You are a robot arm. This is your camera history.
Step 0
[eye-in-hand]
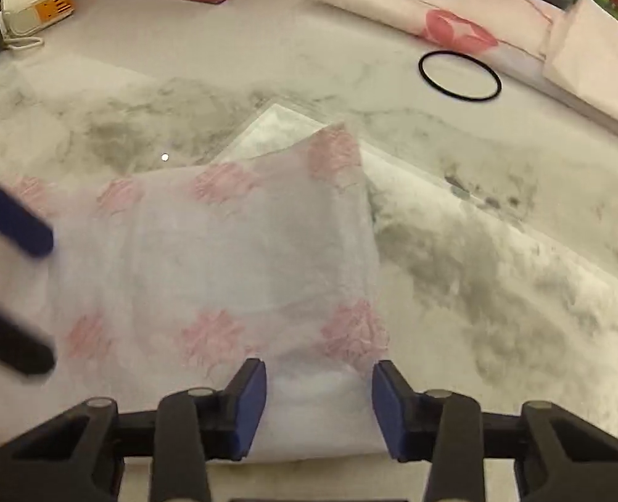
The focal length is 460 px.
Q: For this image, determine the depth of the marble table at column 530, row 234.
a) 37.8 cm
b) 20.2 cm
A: b
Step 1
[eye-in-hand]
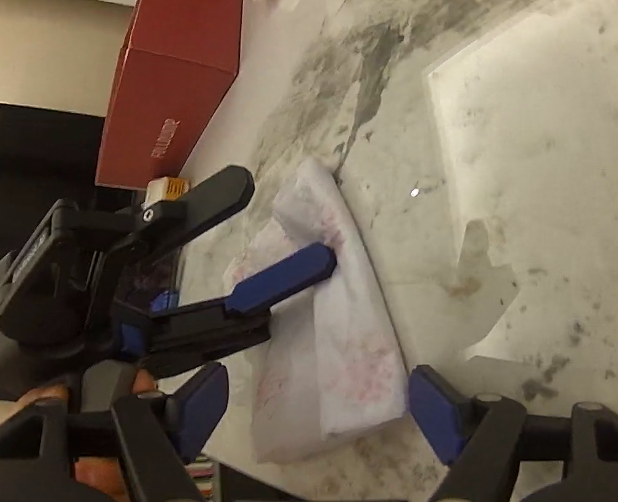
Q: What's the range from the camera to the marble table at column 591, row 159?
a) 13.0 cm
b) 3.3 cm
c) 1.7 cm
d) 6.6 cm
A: a
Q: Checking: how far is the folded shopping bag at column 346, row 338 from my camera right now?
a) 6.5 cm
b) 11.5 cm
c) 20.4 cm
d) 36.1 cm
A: c
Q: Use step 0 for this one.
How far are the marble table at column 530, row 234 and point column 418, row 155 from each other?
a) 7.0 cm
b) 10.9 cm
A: a
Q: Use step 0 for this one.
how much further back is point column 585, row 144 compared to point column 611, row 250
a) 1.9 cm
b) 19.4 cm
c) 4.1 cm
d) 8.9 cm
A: c
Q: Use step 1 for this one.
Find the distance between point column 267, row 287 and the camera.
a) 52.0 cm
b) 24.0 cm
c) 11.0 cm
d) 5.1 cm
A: b
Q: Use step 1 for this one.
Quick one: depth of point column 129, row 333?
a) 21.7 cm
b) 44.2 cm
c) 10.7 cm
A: a
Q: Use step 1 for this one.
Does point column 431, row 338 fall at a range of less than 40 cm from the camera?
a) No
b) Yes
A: b
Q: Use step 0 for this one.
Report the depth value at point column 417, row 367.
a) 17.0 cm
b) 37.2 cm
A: a
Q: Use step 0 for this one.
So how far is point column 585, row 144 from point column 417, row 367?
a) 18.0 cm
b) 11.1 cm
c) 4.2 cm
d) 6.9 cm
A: a
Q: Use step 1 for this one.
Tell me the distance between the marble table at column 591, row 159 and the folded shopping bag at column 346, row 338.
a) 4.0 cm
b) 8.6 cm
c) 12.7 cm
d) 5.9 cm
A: c
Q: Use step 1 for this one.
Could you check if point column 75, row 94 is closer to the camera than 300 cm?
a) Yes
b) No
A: a
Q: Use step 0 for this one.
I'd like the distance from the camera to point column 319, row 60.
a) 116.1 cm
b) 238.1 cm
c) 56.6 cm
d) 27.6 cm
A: d
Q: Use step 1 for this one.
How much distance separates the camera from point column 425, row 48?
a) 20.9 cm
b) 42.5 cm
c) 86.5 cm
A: a
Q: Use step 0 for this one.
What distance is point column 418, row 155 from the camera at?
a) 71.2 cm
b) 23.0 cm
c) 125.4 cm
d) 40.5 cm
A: b
